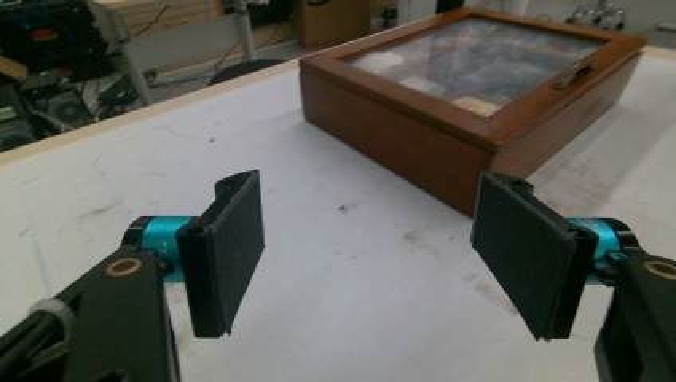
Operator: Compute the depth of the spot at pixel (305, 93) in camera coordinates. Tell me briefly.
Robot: Depth: 12.6 inches.
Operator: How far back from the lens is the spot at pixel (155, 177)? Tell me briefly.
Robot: I'd estimate 11.0 inches.
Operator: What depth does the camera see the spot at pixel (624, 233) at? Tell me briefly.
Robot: Looks like 3.1 inches.
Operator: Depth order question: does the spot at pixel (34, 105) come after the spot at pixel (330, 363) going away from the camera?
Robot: yep
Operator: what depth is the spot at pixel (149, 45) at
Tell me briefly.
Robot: Close to 58.8 inches.
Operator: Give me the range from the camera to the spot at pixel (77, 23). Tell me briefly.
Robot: The camera is 80.1 inches from the spot at pixel (77, 23).
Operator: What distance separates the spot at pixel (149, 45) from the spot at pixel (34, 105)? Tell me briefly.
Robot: ~19.5 inches
